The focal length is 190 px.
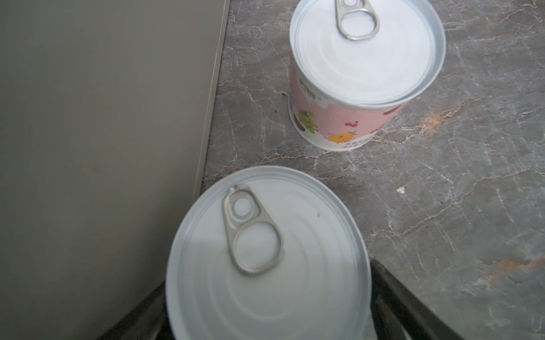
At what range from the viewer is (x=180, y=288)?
0.07 m

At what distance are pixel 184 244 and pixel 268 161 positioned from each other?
0.274ft

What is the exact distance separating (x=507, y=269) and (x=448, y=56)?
0.15 metres

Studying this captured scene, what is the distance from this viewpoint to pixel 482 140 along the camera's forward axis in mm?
144

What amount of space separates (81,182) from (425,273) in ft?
0.59

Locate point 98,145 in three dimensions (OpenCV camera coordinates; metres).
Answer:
(-0.062, -0.006, 0.066)

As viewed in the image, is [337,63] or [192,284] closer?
[192,284]

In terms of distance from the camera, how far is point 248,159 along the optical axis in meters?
0.15

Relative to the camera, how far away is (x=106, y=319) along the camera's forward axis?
0.231ft

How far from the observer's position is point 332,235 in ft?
0.26

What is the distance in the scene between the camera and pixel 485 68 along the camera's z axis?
159mm

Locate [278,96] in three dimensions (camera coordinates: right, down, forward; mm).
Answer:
(-1, -51, 158)

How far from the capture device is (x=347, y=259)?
76 millimetres

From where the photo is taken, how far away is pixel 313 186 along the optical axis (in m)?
0.08

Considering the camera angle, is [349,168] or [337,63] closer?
[337,63]

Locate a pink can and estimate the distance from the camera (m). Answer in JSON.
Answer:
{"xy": [365, 50], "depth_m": 0.096}

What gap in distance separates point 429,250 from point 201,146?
170mm

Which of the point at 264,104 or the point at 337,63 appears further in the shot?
the point at 264,104
